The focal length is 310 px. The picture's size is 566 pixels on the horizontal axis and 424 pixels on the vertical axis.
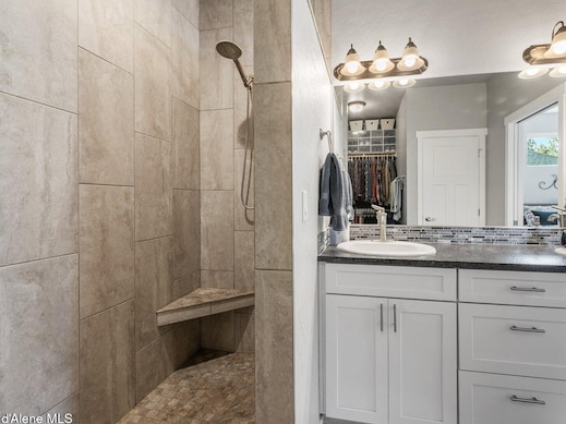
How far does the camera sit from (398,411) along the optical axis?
1478mm

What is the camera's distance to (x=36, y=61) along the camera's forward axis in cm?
126

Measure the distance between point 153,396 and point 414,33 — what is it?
9.24 feet

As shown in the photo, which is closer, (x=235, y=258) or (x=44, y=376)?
(x=44, y=376)

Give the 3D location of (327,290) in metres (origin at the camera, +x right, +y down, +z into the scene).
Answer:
(0.24, 0.40, 1.57)

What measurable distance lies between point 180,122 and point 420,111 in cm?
165

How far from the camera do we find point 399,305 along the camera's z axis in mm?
1467

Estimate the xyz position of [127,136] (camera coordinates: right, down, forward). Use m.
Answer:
(-0.84, -0.41, 1.75)

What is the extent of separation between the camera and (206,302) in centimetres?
214

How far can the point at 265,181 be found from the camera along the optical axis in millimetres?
1036

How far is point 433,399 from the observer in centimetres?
143

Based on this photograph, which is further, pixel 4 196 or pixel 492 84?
pixel 492 84

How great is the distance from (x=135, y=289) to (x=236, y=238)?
77 cm

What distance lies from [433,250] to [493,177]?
2.39ft

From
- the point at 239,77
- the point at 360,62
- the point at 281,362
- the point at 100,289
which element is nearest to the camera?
the point at 281,362

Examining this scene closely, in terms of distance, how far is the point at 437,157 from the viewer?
1925 millimetres

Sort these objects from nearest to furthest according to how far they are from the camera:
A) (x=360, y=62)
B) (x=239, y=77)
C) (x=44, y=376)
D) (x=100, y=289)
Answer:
(x=44, y=376)
(x=100, y=289)
(x=360, y=62)
(x=239, y=77)

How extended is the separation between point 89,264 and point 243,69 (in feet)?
5.41

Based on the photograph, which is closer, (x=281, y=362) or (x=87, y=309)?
(x=281, y=362)

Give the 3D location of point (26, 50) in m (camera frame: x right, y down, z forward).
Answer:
(-0.95, -0.61, 1.22)

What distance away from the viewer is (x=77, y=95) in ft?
4.77

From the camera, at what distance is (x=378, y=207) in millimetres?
2016

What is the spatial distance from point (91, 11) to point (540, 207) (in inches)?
106
